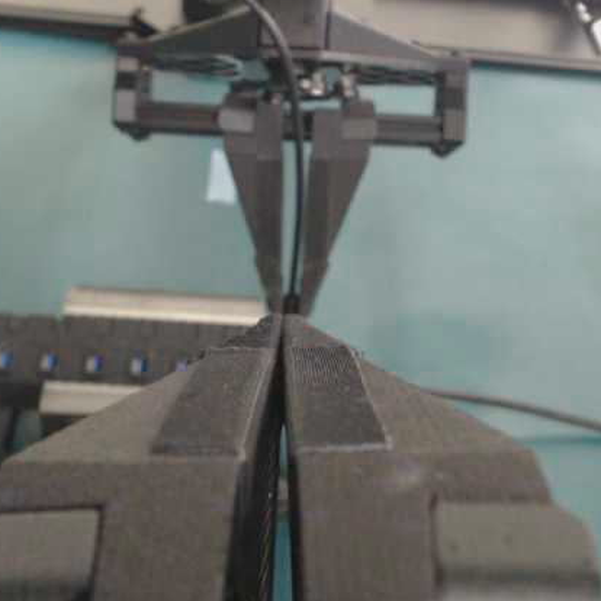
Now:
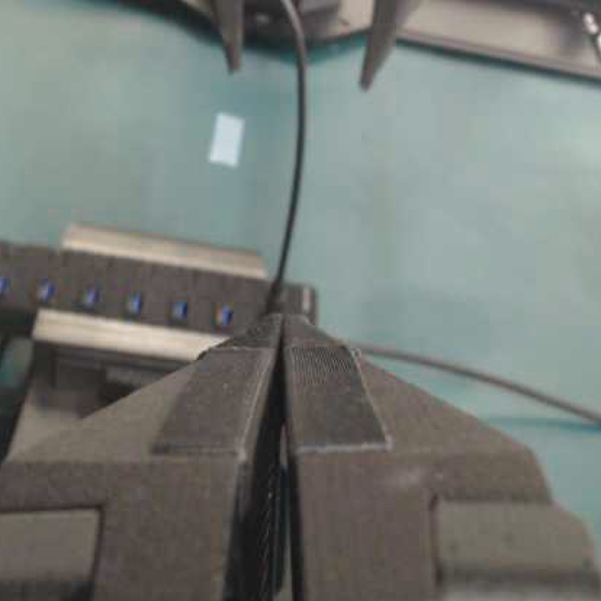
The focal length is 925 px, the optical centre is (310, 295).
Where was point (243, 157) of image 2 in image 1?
[240, 191]
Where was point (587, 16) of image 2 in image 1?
[579, 5]
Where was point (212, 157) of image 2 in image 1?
[209, 197]
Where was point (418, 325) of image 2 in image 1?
[426, 351]
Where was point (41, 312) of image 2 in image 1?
[46, 385]
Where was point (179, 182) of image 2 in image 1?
[178, 225]
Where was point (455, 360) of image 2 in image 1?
[464, 384]
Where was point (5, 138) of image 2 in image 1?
[4, 198]
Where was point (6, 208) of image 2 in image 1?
[10, 271]
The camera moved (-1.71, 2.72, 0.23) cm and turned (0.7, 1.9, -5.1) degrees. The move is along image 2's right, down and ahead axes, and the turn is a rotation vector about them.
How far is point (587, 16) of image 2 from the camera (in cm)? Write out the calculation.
Match in image 1: (579, 5)
Lens distortion: small
Without the rotation = (579, 5) rotated by (-0.7, -1.9, 5.1) degrees = (569, 43)
Shift in y = 43 − 16 = 27 px
Pixels from centre = 43 − 295 = -252 px
Depth = (focal length × move down − pixels from centre × move ahead) / shift = (925 × 2.72 − (-252) × 0.23) / 27 = (2516 − (-57.96)) / 27 = 2573.96 / 27 = 95.3 cm
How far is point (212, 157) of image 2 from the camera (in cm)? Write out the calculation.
Match in image 1: (209, 197)
Lens distortion: small
Without the rotation = (209, 197) rotated by (-0.7, -1.9, 5.1) degrees = (187, 198)
Shift in y = 198 − 157 = 41 px
Pixels from centre = 198 − 295 = -97 px
Depth = (focal length × move down − pixels from centre × move ahead) / shift = (925 × 2.72 − (-97) × 0.23) / 41 = (2516 − (-22.31)) / 41 = 2538.31 / 41 = 61.9 cm
